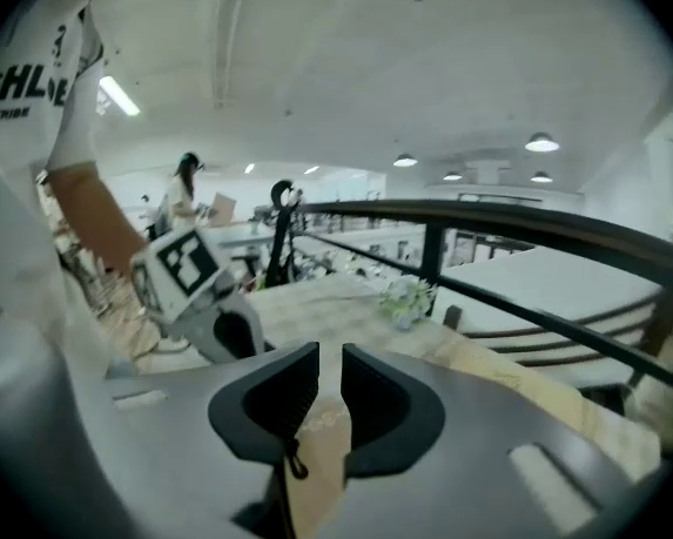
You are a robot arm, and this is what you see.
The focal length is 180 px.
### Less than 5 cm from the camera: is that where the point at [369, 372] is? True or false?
false

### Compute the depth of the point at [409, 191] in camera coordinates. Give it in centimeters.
523.2 cm

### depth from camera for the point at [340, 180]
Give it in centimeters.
526.1 cm

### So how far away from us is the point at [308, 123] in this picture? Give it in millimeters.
3227 mm

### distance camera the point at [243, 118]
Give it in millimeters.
2719 mm

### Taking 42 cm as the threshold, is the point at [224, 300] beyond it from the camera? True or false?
false

